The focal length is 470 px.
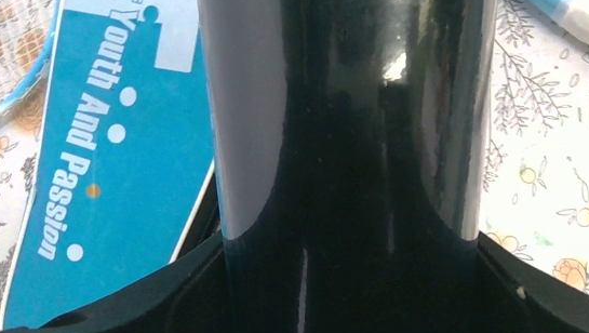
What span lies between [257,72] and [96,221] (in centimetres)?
25.3

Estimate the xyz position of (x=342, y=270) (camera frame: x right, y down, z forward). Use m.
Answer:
(0.010, 0.020, 0.091)

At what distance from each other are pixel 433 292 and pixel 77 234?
26.8 cm

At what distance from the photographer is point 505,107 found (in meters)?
0.245

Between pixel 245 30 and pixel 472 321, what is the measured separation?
0.286 feet

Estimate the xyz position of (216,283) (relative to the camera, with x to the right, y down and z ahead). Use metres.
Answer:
(-0.017, 0.027, 0.110)

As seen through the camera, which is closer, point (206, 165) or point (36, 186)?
point (206, 165)

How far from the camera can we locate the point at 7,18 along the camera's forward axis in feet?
1.243

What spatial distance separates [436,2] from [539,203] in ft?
0.657

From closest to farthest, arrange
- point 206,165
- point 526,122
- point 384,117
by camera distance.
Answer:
point 384,117 < point 526,122 < point 206,165

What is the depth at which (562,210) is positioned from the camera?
0.231 metres

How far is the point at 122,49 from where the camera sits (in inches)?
12.21

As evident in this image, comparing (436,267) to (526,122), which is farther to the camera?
(526,122)

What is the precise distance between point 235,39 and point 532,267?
0.260 ft

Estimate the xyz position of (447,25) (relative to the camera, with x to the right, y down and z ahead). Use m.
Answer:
(0.026, -0.024, 0.077)

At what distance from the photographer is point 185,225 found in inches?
11.22

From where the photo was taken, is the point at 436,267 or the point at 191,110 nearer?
the point at 436,267

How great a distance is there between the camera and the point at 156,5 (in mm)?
303

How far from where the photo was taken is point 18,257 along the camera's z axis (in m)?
0.328

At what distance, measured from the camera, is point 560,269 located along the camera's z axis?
230 mm

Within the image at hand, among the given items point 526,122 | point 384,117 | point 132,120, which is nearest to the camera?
point 384,117

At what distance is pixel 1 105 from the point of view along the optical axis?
0.359 meters
